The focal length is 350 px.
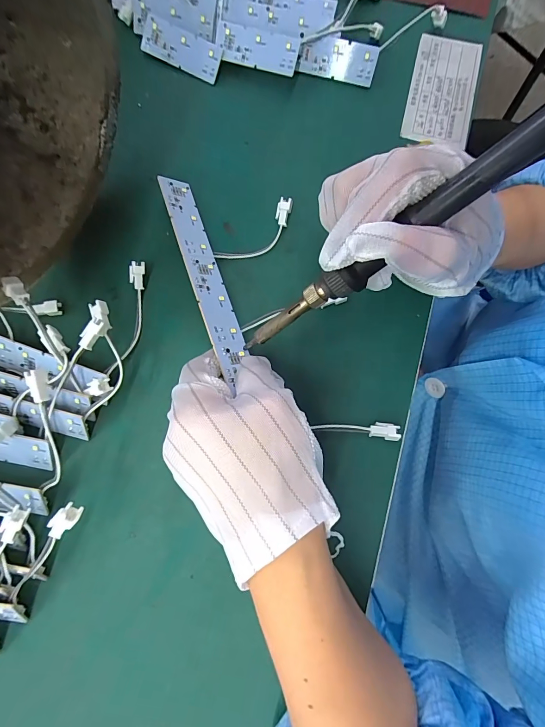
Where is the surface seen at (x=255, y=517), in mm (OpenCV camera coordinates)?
(-7, 64, 149)

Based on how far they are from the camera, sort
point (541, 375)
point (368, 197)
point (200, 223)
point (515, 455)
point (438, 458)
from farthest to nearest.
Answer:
point (438, 458) → point (200, 223) → point (515, 455) → point (541, 375) → point (368, 197)

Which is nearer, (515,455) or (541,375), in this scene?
(541,375)

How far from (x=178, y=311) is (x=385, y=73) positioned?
249 millimetres

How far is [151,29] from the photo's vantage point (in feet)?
0.87

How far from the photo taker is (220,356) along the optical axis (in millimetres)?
212

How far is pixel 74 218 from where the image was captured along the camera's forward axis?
242 mm

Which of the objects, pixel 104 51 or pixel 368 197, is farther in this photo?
pixel 104 51

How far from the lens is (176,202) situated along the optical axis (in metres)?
0.24

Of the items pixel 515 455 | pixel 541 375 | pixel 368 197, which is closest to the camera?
pixel 368 197

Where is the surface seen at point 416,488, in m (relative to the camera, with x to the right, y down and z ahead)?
(0.136, 0.117, 0.332)

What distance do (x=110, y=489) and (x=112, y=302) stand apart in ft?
0.41

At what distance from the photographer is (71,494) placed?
0.23m

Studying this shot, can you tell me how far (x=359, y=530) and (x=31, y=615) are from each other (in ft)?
0.67

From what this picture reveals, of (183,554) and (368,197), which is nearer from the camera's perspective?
(368,197)

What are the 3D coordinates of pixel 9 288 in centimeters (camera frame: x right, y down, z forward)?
(-14.5, -4.2, 19.2)

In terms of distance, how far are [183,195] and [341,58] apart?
0.16 m

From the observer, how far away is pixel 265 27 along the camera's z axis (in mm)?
255

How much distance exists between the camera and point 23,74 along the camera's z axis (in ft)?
0.64

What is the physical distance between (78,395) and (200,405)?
0.10 meters

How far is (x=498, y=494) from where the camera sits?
207mm

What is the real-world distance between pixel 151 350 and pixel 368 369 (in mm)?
152

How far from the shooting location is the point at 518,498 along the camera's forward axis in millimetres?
193
